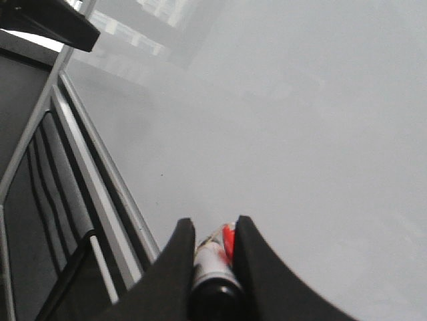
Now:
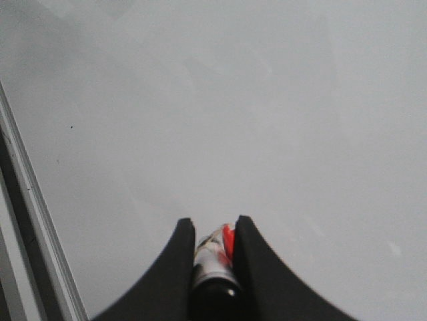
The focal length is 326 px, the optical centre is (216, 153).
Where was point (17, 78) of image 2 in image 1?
[119, 144]
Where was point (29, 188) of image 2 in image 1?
[140, 228]
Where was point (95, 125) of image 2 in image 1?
[178, 169]
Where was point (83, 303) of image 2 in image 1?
hidden
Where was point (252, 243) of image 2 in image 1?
on the gripper
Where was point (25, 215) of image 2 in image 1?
[142, 250]
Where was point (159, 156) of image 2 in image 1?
[228, 185]
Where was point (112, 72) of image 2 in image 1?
[183, 124]
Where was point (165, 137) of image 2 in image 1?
[230, 169]
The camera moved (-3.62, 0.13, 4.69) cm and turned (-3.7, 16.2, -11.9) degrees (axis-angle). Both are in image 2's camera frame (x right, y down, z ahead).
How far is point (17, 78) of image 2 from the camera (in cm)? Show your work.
Same point in image 1: (119, 144)
Lens distortion: small
Corrected for the turn = (119, 144) rotated by (3.7, -16.2, 11.9) degrees = (13, 87)
Shift in y = 87 - 78 = 9 px, too small to triangulate
Depth by eye ≈ 40.8 cm
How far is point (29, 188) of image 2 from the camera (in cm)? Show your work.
Same point in image 1: (140, 228)
Lens distortion: small
Corrected for the turn = (140, 228) rotated by (3.7, -16.2, 11.9) degrees = (21, 185)
Shift in x = 21 - 29 = -8 px, too small to triangulate
Depth by eye ≈ 33.2 cm
